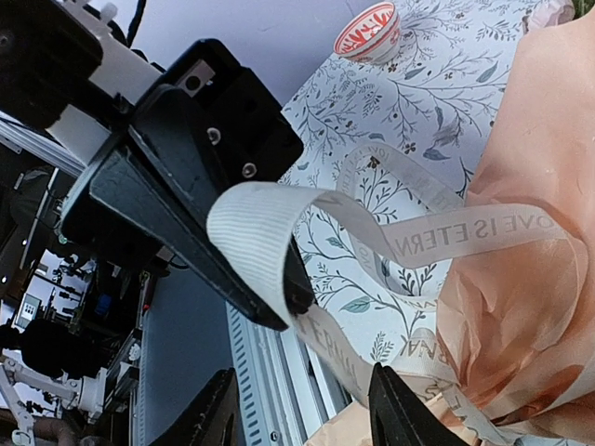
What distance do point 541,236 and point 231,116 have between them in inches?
6.03

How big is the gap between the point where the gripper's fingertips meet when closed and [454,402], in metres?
0.077

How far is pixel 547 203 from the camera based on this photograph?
122 mm

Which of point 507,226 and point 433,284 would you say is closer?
point 507,226

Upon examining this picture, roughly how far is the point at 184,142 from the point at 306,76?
0.658 metres

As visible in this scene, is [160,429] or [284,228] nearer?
[284,228]

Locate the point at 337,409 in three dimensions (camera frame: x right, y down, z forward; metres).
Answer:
(0.032, 0.155, 0.229)

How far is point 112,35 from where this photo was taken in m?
0.093

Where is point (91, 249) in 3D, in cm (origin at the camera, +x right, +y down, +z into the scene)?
(-8.4, 1.1, 10.9)

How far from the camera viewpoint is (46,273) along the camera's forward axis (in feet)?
10.002

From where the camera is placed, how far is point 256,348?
338 millimetres

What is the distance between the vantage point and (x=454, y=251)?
0.465ft

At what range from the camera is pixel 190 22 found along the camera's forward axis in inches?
21.19

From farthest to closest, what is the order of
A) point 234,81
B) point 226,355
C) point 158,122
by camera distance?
point 226,355 > point 234,81 > point 158,122

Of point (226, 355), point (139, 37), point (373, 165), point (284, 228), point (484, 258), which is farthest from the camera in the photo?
point (139, 37)

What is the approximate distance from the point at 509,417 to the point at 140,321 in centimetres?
84.2

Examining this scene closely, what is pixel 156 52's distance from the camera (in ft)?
1.828

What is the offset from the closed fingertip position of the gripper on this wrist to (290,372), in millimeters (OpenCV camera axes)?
(-10, 96, 194)

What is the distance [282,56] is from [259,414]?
65.7cm

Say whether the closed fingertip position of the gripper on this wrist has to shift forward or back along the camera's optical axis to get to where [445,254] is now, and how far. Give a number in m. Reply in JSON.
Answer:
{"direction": "forward", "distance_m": 0.050}

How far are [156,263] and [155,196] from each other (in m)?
0.072

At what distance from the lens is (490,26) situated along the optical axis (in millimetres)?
278

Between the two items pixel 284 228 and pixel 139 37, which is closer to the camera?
pixel 284 228

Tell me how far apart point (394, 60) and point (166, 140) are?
1.343 feet

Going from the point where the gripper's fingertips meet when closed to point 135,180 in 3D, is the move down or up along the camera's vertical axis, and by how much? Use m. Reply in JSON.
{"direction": "up", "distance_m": 0.064}

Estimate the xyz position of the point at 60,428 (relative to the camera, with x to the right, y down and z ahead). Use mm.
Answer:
(-702, 611, 606)

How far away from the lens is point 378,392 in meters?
0.085
